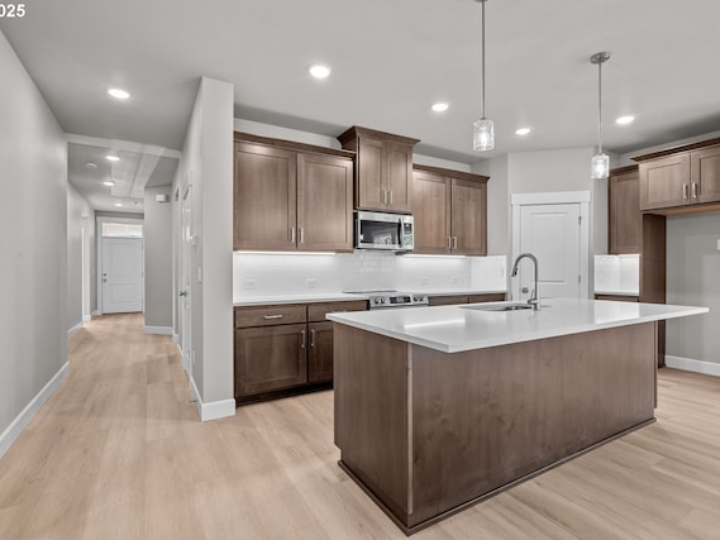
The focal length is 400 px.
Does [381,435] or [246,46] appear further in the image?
[246,46]

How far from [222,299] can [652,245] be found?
467 centimetres

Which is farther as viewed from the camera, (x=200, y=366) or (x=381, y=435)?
(x=200, y=366)

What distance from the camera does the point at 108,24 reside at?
8.25 feet

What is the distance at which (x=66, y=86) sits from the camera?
3365 mm

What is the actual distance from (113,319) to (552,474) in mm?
9904

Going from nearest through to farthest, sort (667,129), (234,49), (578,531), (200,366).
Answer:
(578,531) < (234,49) < (200,366) < (667,129)

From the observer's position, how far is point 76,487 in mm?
2212

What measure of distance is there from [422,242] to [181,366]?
3.33m

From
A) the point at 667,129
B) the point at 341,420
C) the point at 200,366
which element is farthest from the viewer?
the point at 667,129

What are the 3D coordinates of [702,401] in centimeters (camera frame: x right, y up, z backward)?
(302, -116, -346)

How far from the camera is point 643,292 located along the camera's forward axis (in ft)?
14.5

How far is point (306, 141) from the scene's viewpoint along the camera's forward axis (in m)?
4.50

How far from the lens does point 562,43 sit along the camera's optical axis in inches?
105

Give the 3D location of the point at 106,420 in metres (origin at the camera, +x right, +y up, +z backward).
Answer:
(-1.96, -1.17, -3.20)

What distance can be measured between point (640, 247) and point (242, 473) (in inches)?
181

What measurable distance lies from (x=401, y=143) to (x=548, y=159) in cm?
199

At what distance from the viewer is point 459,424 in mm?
1945

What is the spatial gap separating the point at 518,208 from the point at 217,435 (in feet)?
14.2

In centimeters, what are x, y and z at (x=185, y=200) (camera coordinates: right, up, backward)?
(-186, 74, -437)

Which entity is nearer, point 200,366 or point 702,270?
point 200,366

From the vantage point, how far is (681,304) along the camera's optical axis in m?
4.50

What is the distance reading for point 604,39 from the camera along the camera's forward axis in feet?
8.55
